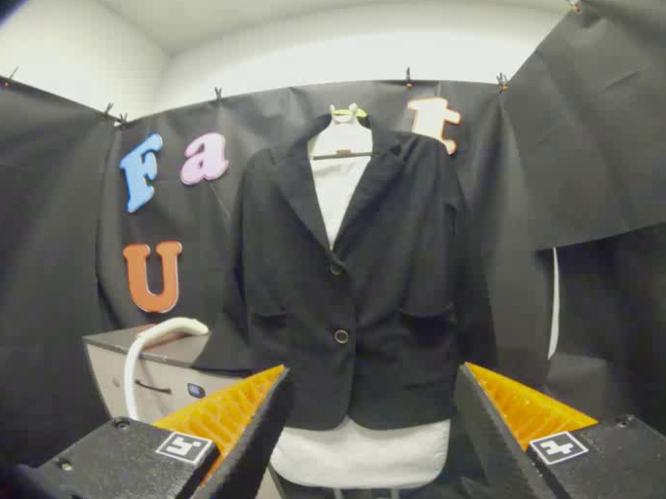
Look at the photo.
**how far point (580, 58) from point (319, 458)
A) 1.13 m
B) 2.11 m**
A) 1.13 m

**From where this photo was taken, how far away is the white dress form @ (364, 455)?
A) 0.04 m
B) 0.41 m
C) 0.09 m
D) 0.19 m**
B) 0.41 m

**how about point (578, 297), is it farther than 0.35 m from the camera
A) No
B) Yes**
B) Yes

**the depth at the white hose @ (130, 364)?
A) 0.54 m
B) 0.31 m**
A) 0.54 m

